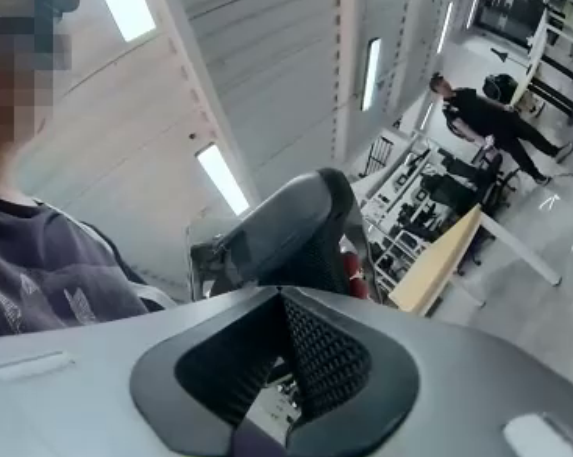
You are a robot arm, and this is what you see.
pixel column 81, row 189 distance to camera	5.2ft
closer one (pixel column 145, row 211, pixel column 470, row 178)	Pixel column 145, row 211
viewer distance to pixel column 249, row 14	4.7ft
range to pixel column 181, row 239	9.8ft
3D distance between pixel column 181, row 239 and pixel column 145, row 211	2.7ft
distance from camera to pixel column 489, row 186	9.7ft
distance from camera to pixel column 311, row 94	8.8ft
